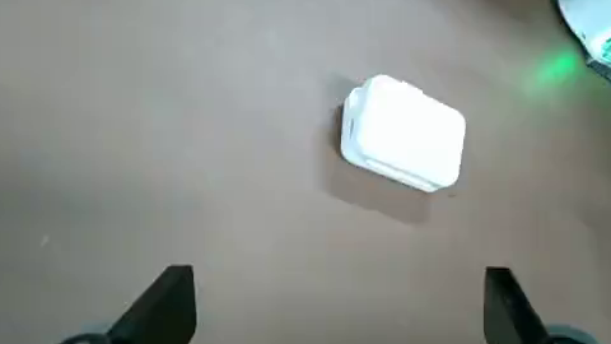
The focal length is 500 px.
The width of the white box is 11.3 cm.
